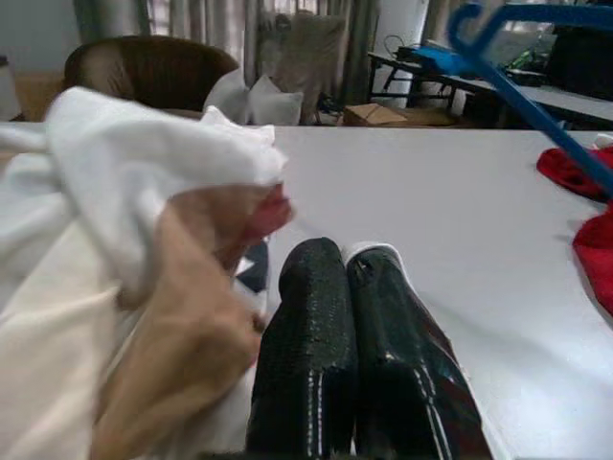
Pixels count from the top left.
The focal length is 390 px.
Operator: Between the point at (x=479, y=386) and the point at (x=93, y=323), which is at greater depth?
Robot: The point at (x=479, y=386) is further away.
Operator: which one closer to camera, the point at (x=87, y=197) or the point at (x=351, y=319)?
Robot: The point at (x=351, y=319) is nearer the lens.
Operator: For this image, is the point at (x=233, y=99) less than 90 centimeters away from the camera? (Y/N)
Robot: N.
